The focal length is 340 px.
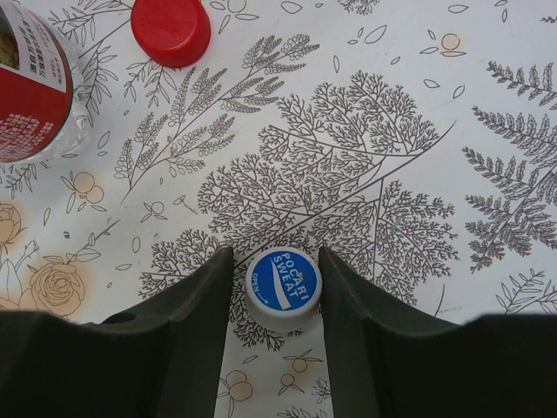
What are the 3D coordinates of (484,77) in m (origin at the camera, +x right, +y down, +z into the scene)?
(0.089, -0.058, 0.146)

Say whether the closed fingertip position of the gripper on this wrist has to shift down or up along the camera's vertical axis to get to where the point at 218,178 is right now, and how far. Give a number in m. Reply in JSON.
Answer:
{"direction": "up", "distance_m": 0.034}

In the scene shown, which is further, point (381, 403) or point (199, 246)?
point (199, 246)

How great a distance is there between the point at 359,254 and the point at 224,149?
0.251 ft

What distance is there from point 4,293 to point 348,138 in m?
0.18

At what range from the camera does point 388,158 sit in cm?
15.0

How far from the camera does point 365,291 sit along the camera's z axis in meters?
0.10

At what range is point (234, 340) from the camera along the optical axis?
15.7 centimetres

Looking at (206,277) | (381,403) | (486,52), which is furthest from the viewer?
(486,52)

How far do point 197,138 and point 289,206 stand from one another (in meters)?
0.05

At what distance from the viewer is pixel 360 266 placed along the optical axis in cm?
15.3

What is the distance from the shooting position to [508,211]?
0.487ft

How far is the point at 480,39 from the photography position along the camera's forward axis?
0.14 metres

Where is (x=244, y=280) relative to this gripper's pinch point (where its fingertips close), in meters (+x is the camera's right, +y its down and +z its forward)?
(-0.014, 0.012, 0.006)

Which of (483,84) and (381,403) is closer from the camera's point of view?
(381,403)

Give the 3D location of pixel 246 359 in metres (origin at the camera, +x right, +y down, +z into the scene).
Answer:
(-0.015, 0.068, 0.157)

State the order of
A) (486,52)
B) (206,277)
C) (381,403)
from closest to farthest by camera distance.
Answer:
(381,403) < (206,277) < (486,52)

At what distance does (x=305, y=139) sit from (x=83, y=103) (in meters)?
0.10

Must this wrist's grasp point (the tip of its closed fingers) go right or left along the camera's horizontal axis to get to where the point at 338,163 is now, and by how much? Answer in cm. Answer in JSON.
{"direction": "right", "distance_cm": 2.8}

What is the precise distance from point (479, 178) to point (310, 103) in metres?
0.08

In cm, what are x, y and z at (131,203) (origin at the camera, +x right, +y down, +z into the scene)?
(-6.7, -0.4, 15.7)

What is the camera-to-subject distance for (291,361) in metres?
0.16

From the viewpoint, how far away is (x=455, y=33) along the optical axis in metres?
0.15

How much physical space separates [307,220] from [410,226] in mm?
45

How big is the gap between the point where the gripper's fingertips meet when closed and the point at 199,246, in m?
0.04

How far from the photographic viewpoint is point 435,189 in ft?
0.49

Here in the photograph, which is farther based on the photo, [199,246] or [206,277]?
[199,246]
